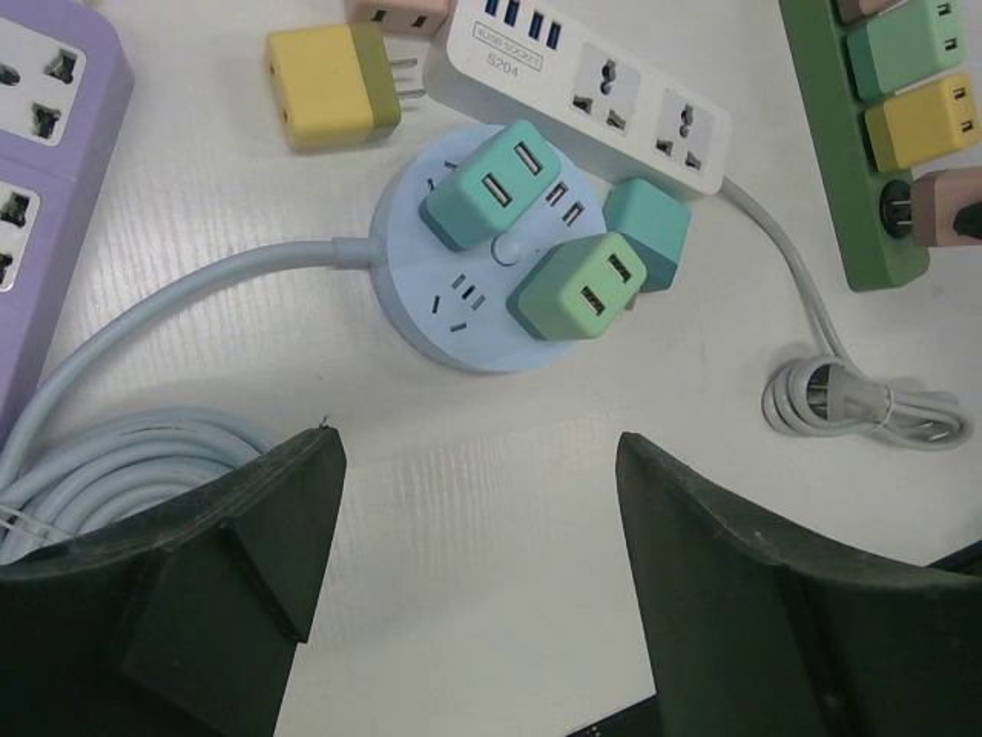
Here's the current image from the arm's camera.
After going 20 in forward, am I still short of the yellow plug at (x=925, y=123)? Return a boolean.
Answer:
false
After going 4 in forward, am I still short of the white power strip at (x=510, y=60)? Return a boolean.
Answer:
true
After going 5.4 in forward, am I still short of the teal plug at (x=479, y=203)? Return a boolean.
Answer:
false
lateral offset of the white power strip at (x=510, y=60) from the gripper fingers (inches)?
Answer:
0.3 right
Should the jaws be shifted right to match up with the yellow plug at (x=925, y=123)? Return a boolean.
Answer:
true
